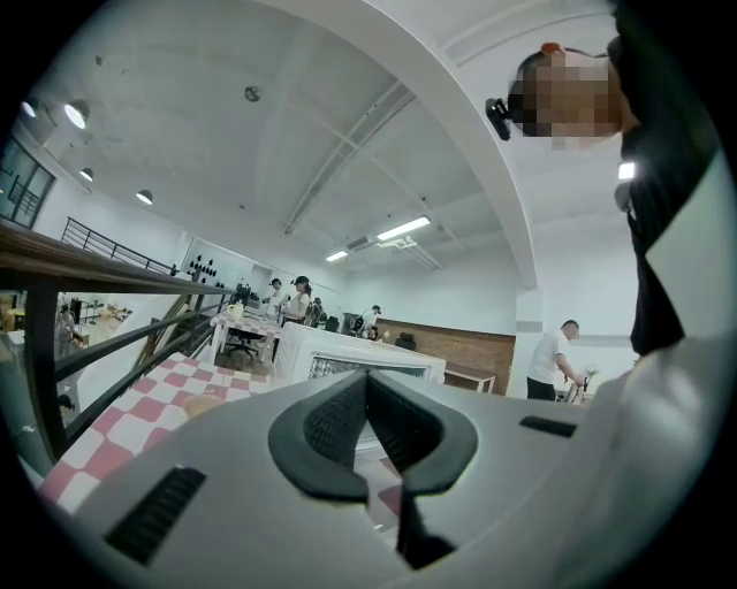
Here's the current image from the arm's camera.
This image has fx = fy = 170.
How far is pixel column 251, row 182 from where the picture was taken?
3.38 m.
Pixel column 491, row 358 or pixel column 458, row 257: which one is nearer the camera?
Pixel column 491, row 358.
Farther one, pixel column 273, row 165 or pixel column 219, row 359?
Pixel column 273, row 165.
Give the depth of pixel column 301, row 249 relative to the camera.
5.87 m.
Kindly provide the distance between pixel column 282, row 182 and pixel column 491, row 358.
5.44 m.
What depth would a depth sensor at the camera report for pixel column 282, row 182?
3.29 m.
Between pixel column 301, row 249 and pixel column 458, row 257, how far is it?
4.97 m.
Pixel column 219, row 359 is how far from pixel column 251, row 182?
3.94 m.
